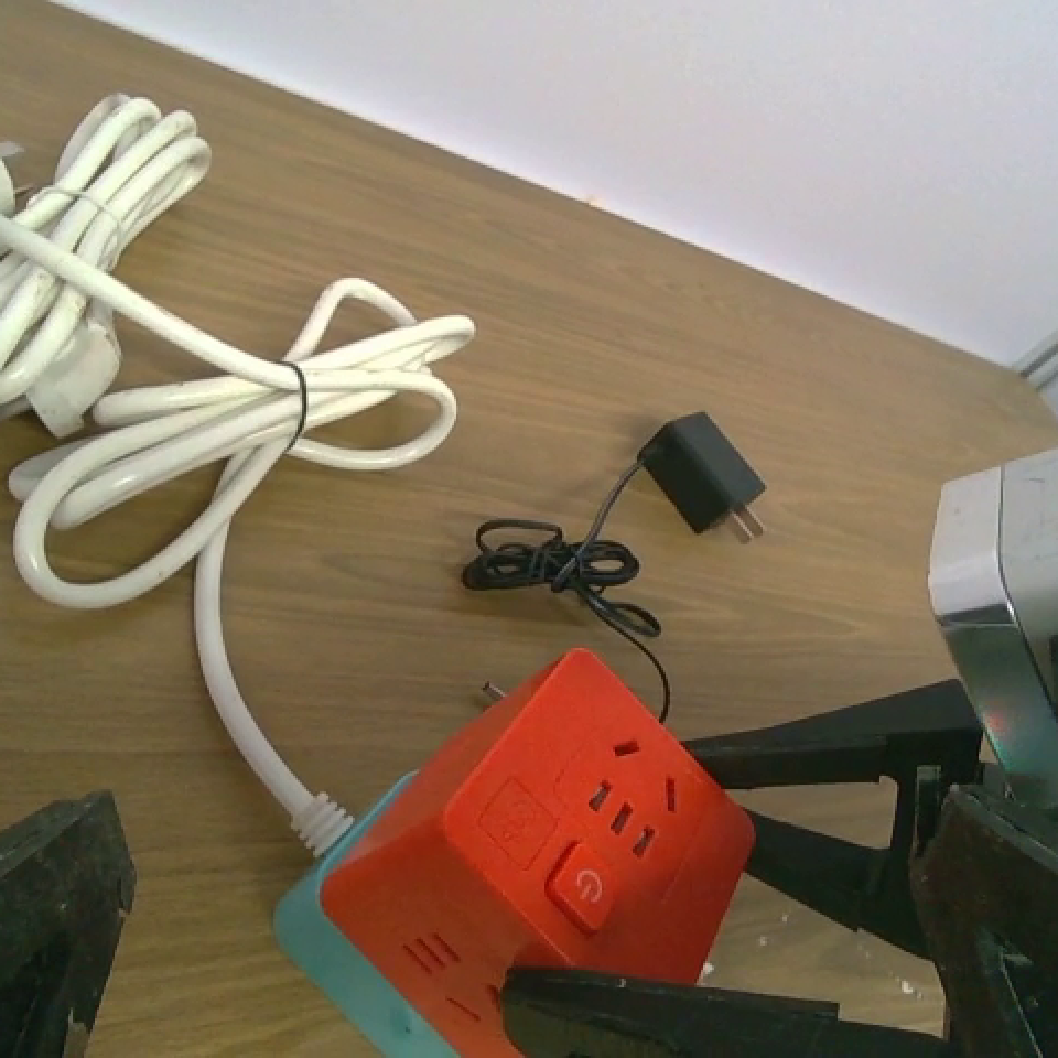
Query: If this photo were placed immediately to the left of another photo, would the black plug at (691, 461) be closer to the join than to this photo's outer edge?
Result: yes
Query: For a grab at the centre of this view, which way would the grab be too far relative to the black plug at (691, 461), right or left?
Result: left
